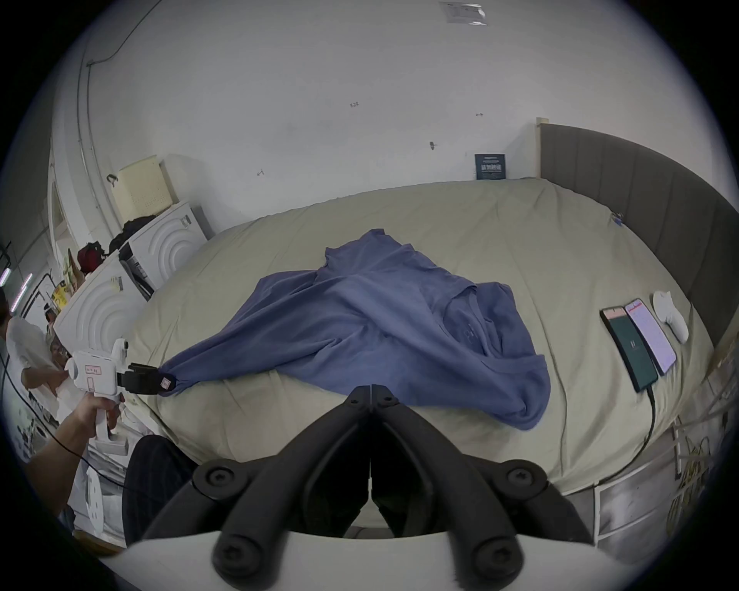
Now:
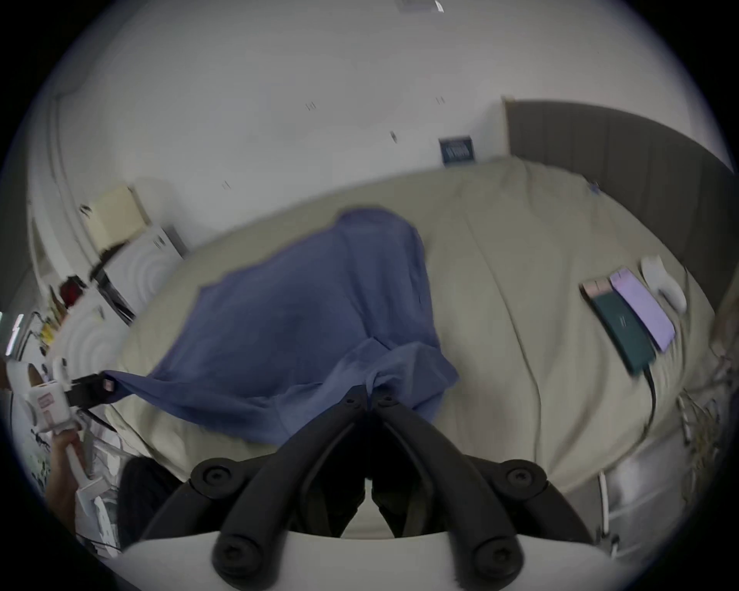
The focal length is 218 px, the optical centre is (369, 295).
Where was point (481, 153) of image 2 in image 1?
[513, 172]
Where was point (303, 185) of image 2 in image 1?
[336, 182]
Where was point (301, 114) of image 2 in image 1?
[342, 112]
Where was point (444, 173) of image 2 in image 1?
[479, 187]
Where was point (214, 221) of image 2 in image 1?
[241, 208]
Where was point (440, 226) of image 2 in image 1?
[481, 241]
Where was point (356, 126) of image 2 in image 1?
[395, 131]
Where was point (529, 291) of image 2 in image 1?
[559, 310]
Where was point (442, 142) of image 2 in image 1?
[477, 156]
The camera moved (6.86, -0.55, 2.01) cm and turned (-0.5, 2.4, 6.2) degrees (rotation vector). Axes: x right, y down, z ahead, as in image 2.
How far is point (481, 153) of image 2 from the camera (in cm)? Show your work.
Match in image 1: (513, 172)
Lens distortion: too large to triangulate
Depth by eye ≈ 90.4 cm
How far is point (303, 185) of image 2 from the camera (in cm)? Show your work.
Match in image 1: (336, 182)
Lens distortion: too large to triangulate
Depth by eye ≈ 105.9 cm
